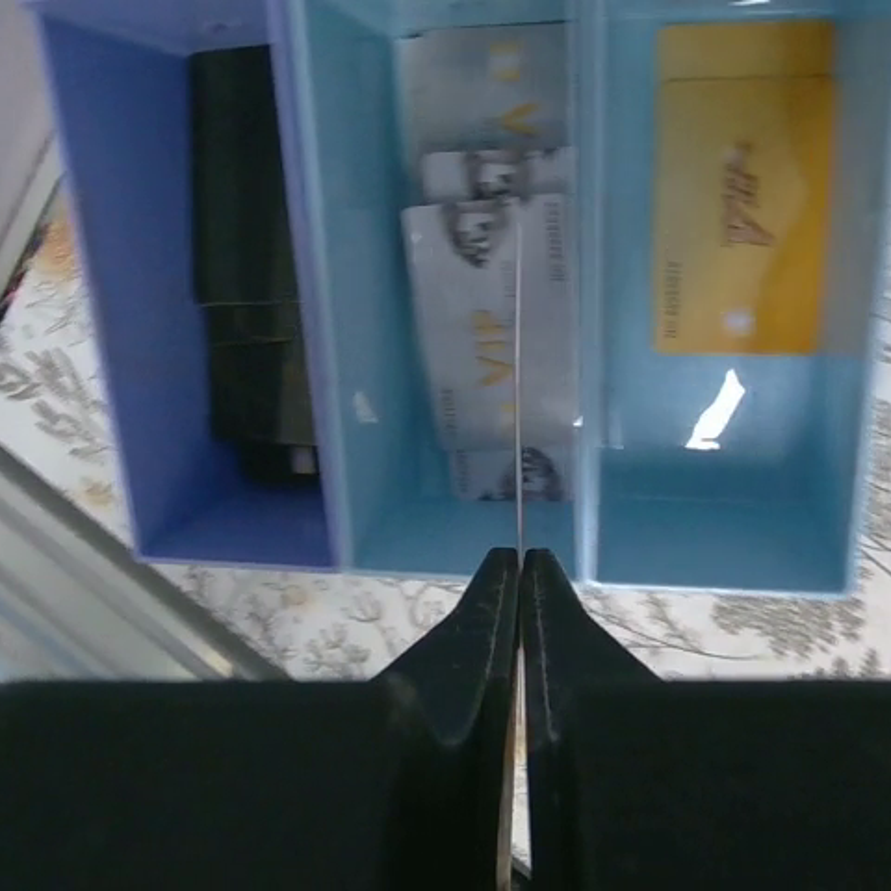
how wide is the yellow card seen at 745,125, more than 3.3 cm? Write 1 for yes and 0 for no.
1
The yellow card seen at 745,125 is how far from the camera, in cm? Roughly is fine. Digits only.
25
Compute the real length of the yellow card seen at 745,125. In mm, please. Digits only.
86
